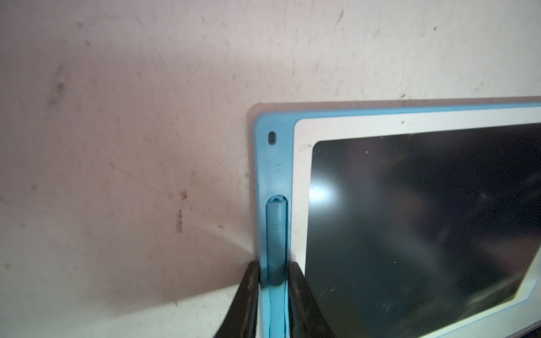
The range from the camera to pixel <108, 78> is 5.7 cm.
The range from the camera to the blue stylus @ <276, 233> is 8.6 cm.
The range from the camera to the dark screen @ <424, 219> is 10.6 cm.
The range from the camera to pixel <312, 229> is 9.2 cm.
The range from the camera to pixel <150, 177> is 6.9 cm.
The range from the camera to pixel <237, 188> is 7.9 cm.
